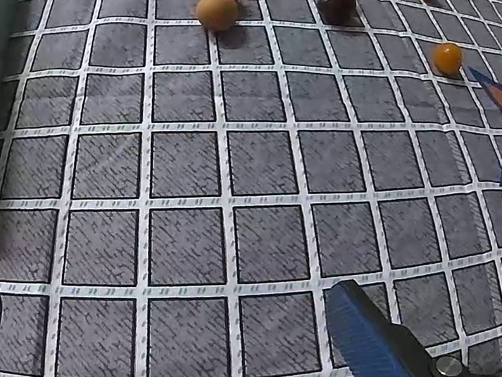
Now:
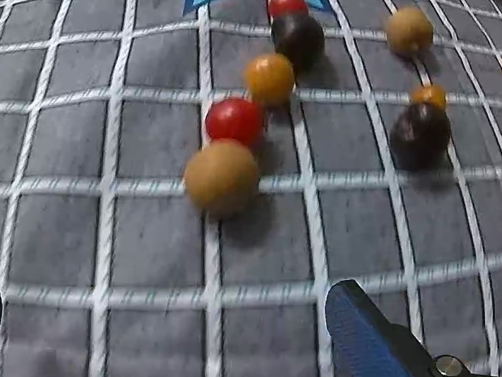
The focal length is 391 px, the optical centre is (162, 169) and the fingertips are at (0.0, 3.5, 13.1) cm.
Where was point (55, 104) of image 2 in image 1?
out of view
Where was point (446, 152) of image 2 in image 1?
[358, 18]
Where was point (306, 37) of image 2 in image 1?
out of view
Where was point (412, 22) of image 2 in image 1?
out of view
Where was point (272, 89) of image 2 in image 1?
out of view
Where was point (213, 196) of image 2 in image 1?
[212, 17]
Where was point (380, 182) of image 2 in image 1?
[313, 27]
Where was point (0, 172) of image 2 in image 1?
[80, 19]
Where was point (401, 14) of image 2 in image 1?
out of view
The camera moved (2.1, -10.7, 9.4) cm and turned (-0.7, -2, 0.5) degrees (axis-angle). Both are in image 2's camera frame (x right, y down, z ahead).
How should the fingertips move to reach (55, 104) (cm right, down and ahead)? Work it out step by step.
Match in image 1: out of view, so can't triangulate
Depth by eye ≈ 17.2 cm
Right of the camera ≈ -4.9 cm
Down from the camera ≈ -2.9 cm
Offset = (right, down, depth) - fingertips = (-4.9, -2.9, 17.2) - (0.0, 3.5, 13.1) = (-4.9, -6.4, 4.1) cm
If I closed now, would that point be between the fingertips? no
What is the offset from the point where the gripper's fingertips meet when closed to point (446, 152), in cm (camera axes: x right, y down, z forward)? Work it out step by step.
Match in image 1: (358, 18)
Lens distortion: too large to triangulate
Depth by eye ≈ 14.7 cm
Right of the camera ≈ 13.2 cm
Down from the camera ≈ -0.8 cm
Offset = (right, down, depth) - fingertips = (13.2, -0.8, 14.7) - (0.0, 3.5, 13.1) = (13.2, -4.3, 1.6) cm
If I closed now, would that point be between the fingertips? no
